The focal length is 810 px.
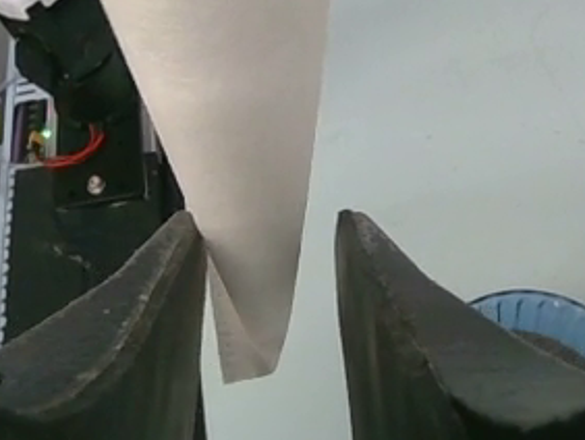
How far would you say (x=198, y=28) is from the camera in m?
0.094

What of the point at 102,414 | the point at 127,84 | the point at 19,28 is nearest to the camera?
the point at 102,414

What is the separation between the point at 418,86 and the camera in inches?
26.00

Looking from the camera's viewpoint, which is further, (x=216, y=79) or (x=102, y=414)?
(x=216, y=79)

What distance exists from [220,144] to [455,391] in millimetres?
54

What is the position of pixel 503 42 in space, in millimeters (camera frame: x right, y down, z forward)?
(177, -149, 673)

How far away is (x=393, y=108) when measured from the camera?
0.651 meters

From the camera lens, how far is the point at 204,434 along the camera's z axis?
0.542 m

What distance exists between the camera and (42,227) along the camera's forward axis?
0.628 meters

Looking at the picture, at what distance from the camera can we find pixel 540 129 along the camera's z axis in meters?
0.627

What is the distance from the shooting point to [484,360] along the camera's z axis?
0.082 metres

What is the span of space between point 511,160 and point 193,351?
532 mm

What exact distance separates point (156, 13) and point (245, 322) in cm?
7.4

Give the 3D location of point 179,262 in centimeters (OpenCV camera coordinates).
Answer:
(-1.6, 0.6, 11.7)

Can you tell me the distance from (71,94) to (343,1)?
0.257 m

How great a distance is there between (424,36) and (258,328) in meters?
0.572

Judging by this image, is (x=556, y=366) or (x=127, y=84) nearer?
(x=556, y=366)

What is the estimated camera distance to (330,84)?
670 mm

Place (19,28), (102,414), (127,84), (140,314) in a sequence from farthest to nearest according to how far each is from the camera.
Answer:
(127,84), (19,28), (140,314), (102,414)

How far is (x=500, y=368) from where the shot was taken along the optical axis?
0.079m

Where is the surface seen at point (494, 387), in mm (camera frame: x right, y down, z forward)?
(18, 15, 74)

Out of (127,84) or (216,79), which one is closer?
(216,79)

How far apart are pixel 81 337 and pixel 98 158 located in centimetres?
57.6
